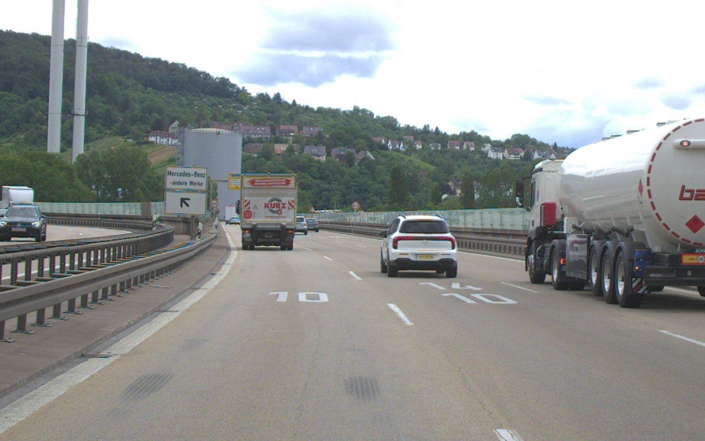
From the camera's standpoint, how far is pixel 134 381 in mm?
15529

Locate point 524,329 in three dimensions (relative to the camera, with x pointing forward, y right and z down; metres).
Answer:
(24.01, 2.53, 1.59)

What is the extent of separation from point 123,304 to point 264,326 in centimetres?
360

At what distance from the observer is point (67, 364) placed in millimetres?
16699

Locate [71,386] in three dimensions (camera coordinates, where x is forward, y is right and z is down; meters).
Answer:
(15.02, -2.59, 1.52)

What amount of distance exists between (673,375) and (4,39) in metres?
7.63

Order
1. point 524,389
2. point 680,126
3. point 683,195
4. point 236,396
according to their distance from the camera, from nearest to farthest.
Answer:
1. point 236,396
2. point 524,389
3. point 683,195
4. point 680,126

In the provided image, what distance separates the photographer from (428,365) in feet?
58.2

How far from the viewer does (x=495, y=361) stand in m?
18.4

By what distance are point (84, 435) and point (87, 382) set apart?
3752 millimetres

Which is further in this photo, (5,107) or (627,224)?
(627,224)

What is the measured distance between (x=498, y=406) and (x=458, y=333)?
29.7ft

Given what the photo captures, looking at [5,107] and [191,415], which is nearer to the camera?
[191,415]

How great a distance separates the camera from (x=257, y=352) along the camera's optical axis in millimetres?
19259

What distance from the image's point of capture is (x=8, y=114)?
1607 cm

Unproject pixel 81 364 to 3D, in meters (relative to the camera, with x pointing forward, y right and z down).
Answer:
(17.24, -2.86, 1.51)

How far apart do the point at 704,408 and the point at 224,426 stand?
4292 millimetres

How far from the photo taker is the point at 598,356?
19.0 meters

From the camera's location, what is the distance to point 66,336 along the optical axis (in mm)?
19493

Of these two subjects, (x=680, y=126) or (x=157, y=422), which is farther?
(x=680, y=126)

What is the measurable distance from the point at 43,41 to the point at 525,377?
19.2ft

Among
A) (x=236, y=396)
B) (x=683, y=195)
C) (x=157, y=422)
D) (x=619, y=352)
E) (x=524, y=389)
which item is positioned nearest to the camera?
(x=157, y=422)

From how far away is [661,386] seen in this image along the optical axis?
15.8m
